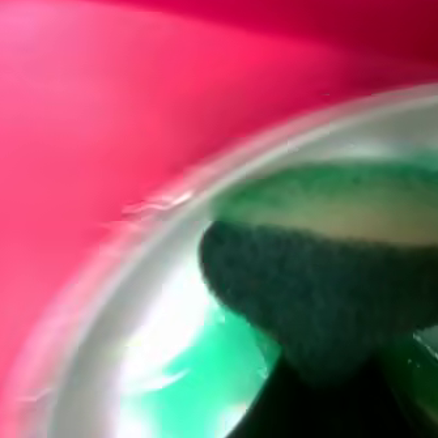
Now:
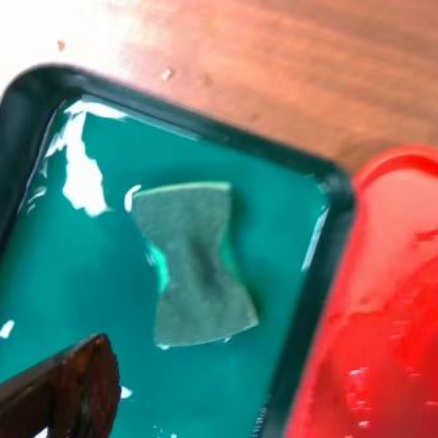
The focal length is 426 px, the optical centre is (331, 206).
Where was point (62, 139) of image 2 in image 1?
out of view
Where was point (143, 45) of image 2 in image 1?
out of view
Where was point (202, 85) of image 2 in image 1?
out of view
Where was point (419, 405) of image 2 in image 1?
out of view
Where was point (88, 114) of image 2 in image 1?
out of view
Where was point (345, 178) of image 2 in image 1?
out of view
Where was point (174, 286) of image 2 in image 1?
out of view
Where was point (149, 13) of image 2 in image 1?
out of view
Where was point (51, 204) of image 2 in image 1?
out of view
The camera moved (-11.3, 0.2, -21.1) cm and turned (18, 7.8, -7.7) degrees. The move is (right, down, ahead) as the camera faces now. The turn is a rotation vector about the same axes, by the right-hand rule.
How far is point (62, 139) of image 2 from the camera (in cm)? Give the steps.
In image 1: out of view, so can't triangulate
Estimated depth: about 23.7 cm
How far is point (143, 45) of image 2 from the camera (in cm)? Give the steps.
In image 1: out of view, so can't triangulate
Estimated depth: about 25.0 cm
